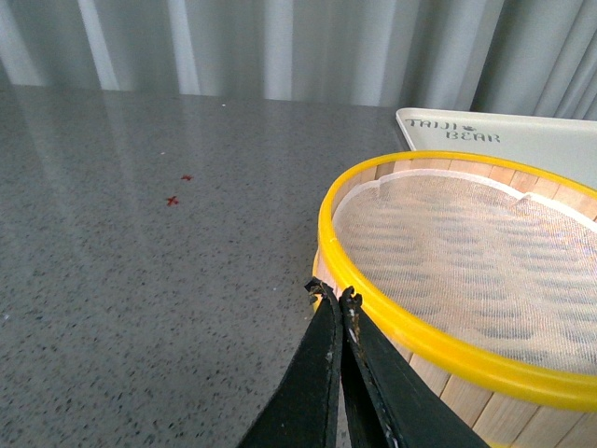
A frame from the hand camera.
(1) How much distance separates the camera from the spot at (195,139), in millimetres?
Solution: Around 489 mm.
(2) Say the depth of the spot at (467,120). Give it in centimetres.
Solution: Looks like 61.2 cm.
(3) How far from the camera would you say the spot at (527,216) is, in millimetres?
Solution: It's roughly 300 mm from the lens.
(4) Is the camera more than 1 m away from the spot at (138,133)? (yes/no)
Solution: No
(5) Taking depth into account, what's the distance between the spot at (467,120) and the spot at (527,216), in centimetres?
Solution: It's about 36.6 cm.
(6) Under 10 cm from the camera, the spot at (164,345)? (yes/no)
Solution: No
